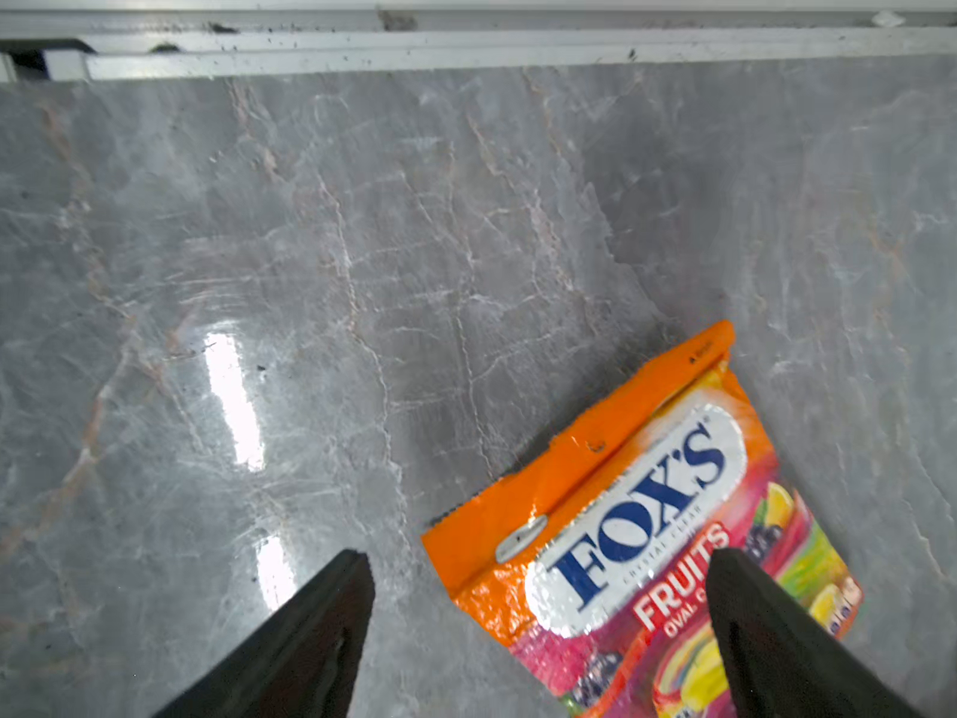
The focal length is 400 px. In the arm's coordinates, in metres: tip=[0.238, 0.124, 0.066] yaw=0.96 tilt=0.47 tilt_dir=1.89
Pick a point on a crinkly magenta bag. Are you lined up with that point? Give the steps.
Crinkly magenta bag: at (573, 557)
Spot straight below the gripper: (491, 481)
Error right in the picture ≈ 0.027 m
Error up in the picture ≈ -0.025 m
Picture right, in the arm's axes = (cos(yaw), sin(yaw)) = (cos(0.96), sin(0.96)) = (0.574, 0.819)
Picture up, in the arm's axes = (-sin(yaw), cos(yaw)) = (-0.819, 0.574)
Move = error right * picture right + error up * picture up = 0.027 * (0.574, 0.819) + (-0.025) * (-0.819, 0.574) = (0.036, 0.008) m
New position = tip + move = (0.238, 0.124) + (0.036, 0.008) = (0.274, 0.132) m
Distance to move = sqrt(0.036^2 + 0.008^2) = 0.037 m
Lined up (within 0.02 m)? 0.037 >= 0.02, so no
